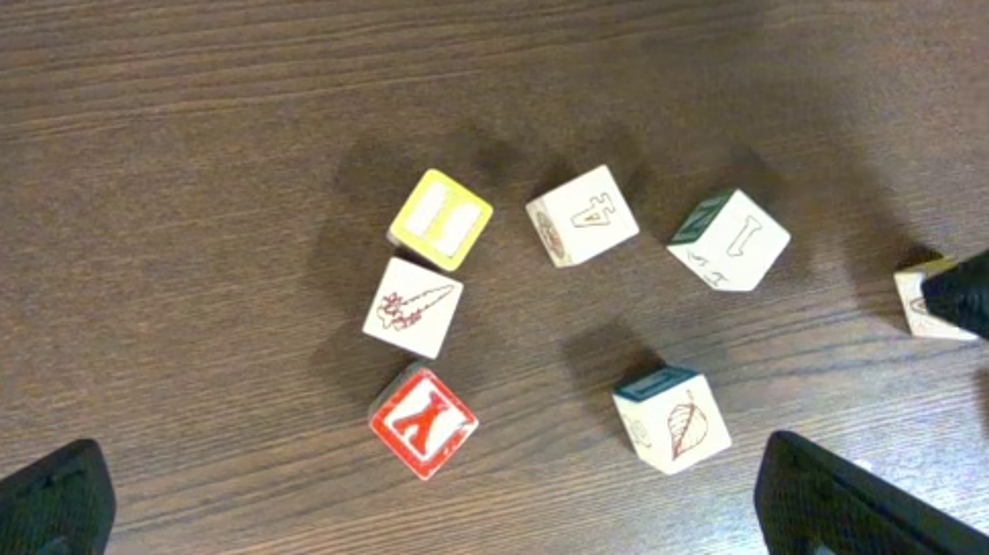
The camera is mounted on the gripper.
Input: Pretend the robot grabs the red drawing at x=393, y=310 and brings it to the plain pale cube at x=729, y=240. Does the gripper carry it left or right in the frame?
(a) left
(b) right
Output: b
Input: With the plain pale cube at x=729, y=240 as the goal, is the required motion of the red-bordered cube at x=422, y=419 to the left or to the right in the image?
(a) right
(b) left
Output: a
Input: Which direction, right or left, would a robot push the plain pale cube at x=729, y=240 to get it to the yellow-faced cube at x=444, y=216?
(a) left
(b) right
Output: a
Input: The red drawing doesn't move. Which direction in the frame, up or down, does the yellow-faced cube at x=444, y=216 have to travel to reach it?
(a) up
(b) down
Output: b
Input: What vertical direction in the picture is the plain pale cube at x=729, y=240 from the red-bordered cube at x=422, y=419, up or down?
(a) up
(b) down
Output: a
